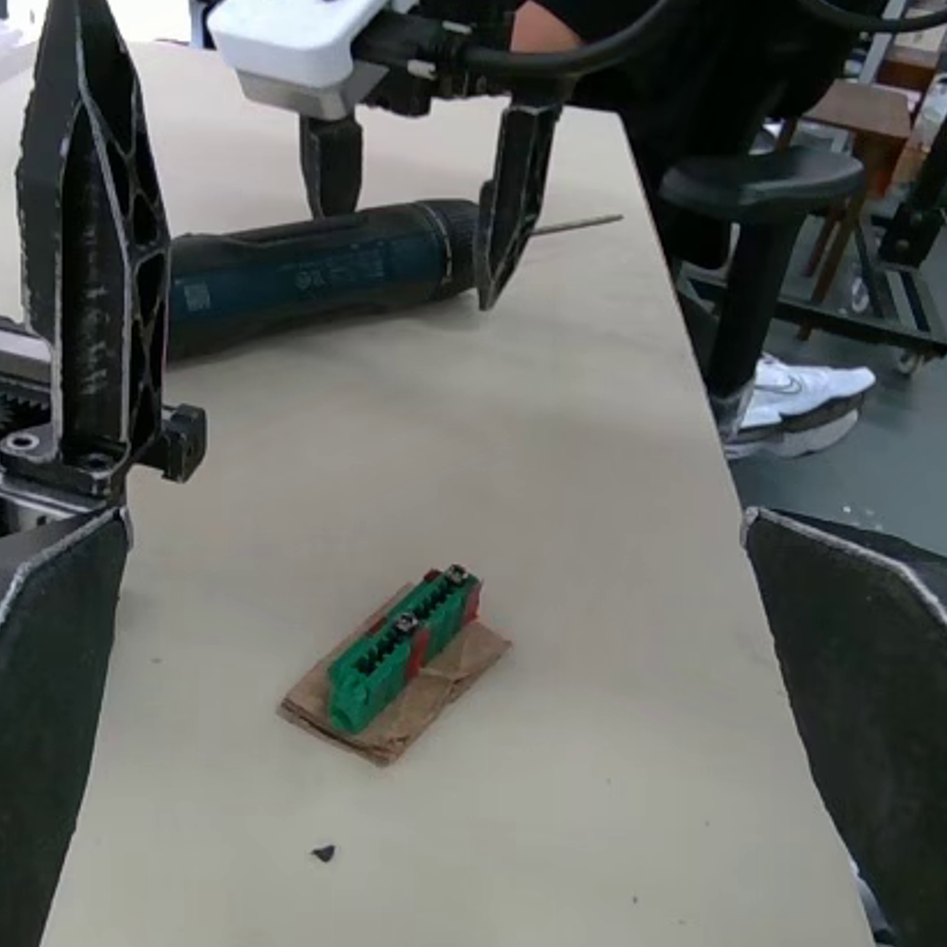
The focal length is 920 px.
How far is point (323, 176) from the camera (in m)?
0.351
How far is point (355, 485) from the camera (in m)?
0.270
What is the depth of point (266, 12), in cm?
25.3
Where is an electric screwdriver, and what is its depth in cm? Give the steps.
Pixel: (381, 259)
Opposite edges: (313, 219), (328, 319)
Apparent size = √((328 - 313)² + (319 - 219)²) = 101 px
Actual size ≈ 3.6 cm
Distance from the camera = focal length × actual size / apparent size = 920 × 3.6 / 101 = 32.8 cm
